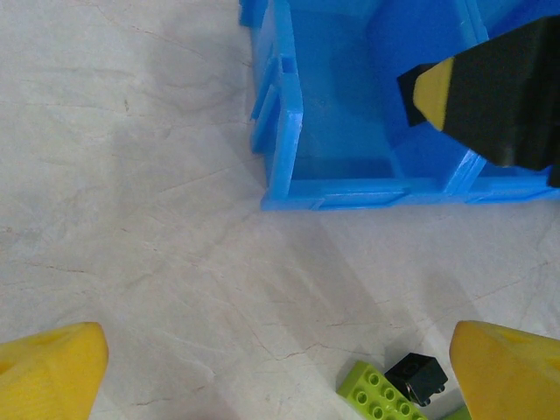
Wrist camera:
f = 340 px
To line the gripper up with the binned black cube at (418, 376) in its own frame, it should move 106 mm to the right and 149 mm down.
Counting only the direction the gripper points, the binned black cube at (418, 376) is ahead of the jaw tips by 105 mm.
